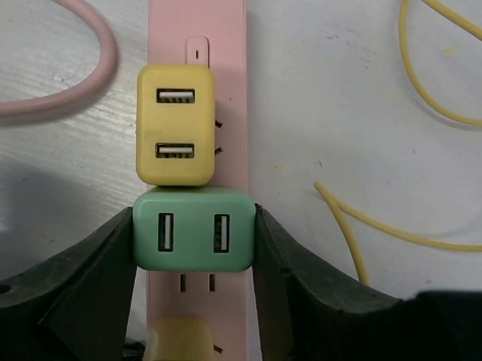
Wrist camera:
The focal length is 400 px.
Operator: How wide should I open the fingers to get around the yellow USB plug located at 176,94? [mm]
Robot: It measures about 24 millimeters.
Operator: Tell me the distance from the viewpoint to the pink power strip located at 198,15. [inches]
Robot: About 6.4 inches from the camera.
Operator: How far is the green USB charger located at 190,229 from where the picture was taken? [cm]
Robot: About 12.7 centimeters.
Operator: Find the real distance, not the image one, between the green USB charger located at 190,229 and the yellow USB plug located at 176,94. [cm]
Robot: I'd say 4.3 centimeters.
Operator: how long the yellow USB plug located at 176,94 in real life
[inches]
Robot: It comes to about 1.5 inches.
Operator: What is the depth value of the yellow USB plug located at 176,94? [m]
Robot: 0.124 meters from the camera.
